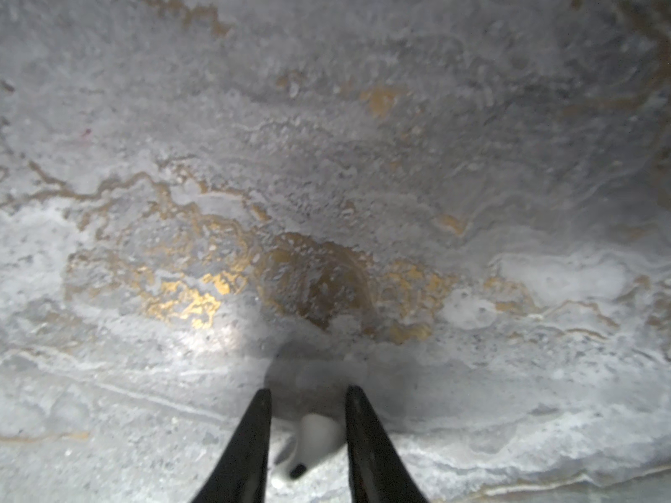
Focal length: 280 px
### Please report the distance between the lens and the spot at pixel (202, 347).
(1) 21.7 cm
(2) 33.8 cm
(3) 9.0 cm
(4) 13.9 cm
(3)

### I'm checking: the spot at pixel (344, 332) further than 4.9 cm from the camera?
(1) Yes
(2) No
(1)

### Can you estimate how far the spot at pixel (202, 347) is from the spot at pixel (374, 97)?
(1) 8.8 cm
(2) 27.3 cm
(3) 15.6 cm
(4) 48.1 cm
(1)

### How far from the camera would you say the spot at pixel (374, 97) is?
(1) 13.0 cm
(2) 7.7 cm
(3) 4.5 cm
(4) 22.0 cm
(2)

### what is distance of the spot at pixel (404, 242) to the camera
(1) 8.6 cm
(2) 4.1 cm
(3) 39.4 cm
(4) 18.5 cm
(1)

